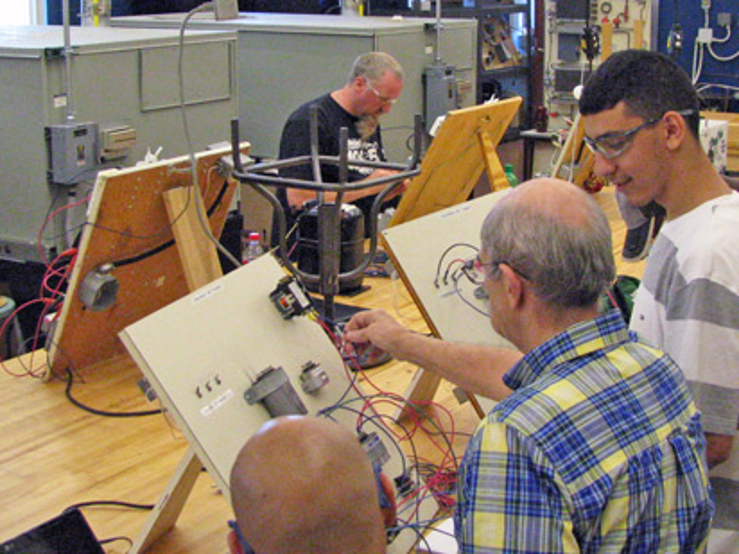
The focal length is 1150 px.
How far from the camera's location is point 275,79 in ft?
19.1

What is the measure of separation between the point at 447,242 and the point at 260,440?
159cm

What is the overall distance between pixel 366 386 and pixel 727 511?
3.53ft

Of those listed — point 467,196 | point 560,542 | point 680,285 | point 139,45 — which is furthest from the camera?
point 139,45

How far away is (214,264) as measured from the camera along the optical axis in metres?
3.00

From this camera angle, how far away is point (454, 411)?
2.74m

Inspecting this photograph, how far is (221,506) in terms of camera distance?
2278 mm

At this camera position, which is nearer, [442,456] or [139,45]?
[442,456]

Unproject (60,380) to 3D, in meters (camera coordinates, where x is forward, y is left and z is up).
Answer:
(2.92, 0.77, -0.26)

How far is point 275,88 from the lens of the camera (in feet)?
19.1

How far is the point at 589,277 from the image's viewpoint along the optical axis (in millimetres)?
1418

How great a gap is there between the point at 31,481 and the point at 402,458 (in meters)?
0.75

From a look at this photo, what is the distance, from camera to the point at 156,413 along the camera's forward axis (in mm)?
2727

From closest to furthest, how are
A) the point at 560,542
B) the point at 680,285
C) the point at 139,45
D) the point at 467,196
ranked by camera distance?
the point at 560,542, the point at 680,285, the point at 467,196, the point at 139,45

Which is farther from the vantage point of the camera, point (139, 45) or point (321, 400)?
point (139, 45)

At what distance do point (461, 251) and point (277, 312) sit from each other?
2.07 ft

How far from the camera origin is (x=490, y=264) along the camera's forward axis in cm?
147

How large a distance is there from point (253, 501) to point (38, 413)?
1.72 meters

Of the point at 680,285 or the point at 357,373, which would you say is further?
the point at 357,373

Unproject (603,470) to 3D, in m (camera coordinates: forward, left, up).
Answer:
(1.29, -0.26, -0.22)

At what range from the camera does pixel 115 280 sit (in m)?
2.84

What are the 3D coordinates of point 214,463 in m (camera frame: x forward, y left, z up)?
(1.96, 0.26, -0.31)

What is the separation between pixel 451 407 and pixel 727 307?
1.12m
